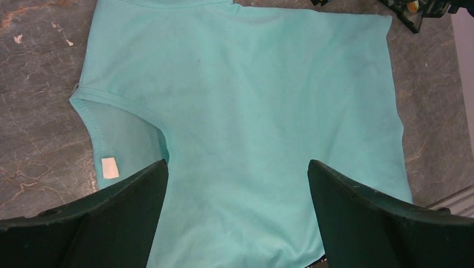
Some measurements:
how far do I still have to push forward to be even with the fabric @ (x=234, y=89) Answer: Approx. 0.205 meters.
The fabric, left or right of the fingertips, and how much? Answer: Left: 0.006 meters.
